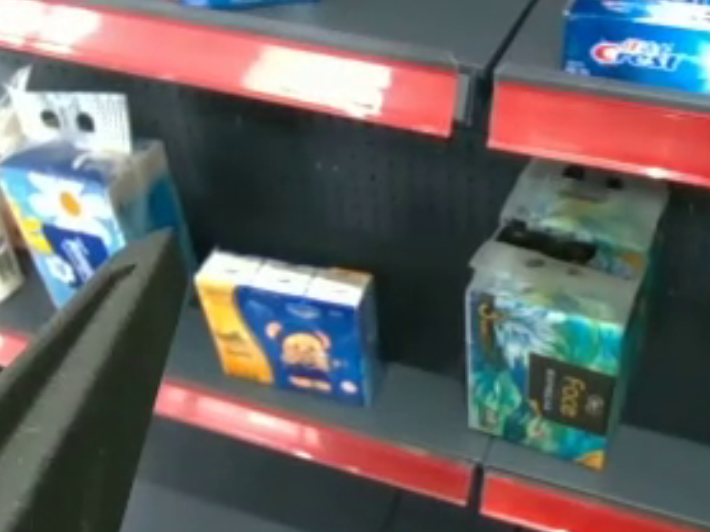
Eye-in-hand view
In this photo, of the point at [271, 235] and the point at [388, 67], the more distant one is the point at [271, 235].
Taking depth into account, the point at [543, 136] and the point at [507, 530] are 72.4 centimetres apart.
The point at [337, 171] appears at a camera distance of 95.2 centimetres.
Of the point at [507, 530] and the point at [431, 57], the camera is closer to the point at [431, 57].
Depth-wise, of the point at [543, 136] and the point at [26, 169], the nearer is the point at [543, 136].
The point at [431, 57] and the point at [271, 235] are 55.8 centimetres apart.
